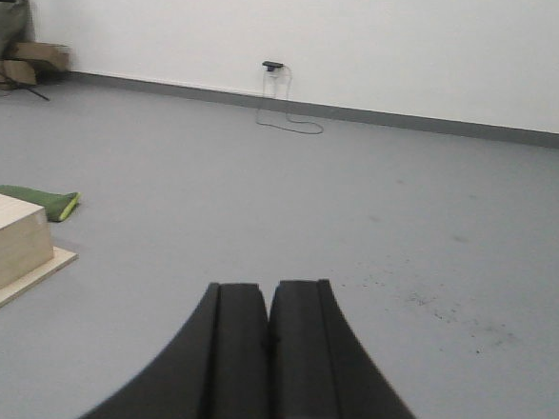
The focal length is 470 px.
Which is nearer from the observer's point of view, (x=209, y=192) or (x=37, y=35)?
(x=209, y=192)

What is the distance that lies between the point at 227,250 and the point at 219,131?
145.5 centimetres

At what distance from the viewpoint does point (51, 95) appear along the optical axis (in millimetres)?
3766

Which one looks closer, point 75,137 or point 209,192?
point 209,192

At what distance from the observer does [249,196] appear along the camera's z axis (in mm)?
2270

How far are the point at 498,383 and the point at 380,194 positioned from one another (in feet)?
3.80

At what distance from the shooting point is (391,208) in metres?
2.21

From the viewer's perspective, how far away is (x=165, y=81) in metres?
3.84

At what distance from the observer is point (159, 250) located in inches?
71.32

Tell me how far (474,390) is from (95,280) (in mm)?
1226

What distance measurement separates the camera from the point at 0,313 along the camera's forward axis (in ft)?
4.73

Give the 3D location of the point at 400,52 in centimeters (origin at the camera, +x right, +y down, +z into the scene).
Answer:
(79.1, -102.8, 308.0)

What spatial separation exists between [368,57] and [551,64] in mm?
1081

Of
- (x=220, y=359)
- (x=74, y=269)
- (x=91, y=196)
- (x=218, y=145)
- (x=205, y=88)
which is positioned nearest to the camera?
(x=220, y=359)

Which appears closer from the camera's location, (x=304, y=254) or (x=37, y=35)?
(x=304, y=254)

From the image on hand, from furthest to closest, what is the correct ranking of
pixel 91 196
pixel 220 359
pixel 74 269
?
pixel 91 196 > pixel 74 269 > pixel 220 359

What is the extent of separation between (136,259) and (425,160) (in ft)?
5.81

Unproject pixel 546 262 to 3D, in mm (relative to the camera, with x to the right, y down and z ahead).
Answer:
(1017, 201, 1844)

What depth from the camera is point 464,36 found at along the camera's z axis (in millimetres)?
2905

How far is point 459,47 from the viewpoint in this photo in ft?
9.64

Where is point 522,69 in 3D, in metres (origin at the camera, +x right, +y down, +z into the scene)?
(1.461, -0.848, 2.864)

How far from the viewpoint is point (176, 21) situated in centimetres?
357.5

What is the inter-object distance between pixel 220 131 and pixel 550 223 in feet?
6.42
